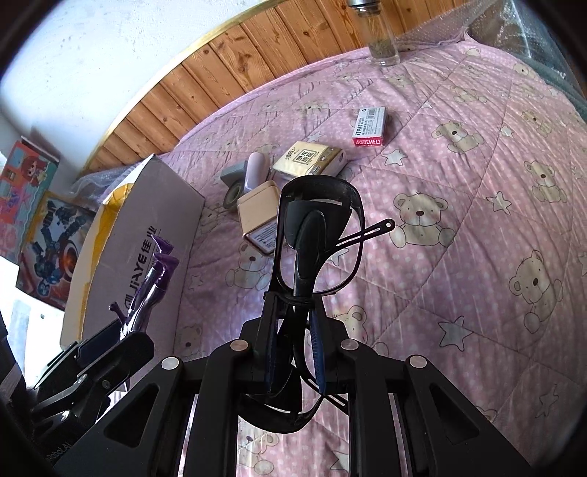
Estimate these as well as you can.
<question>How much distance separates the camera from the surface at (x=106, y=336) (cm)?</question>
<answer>about 11.5 centimeters</answer>
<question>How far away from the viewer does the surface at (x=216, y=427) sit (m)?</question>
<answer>about 0.041 meters</answer>
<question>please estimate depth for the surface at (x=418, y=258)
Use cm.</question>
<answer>about 16.3 centimeters</answer>
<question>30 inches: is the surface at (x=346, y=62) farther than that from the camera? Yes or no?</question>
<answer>no</answer>
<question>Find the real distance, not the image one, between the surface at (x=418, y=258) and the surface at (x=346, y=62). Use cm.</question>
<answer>about 49.8 centimeters</answer>
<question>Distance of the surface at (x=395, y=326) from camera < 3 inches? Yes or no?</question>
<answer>no</answer>
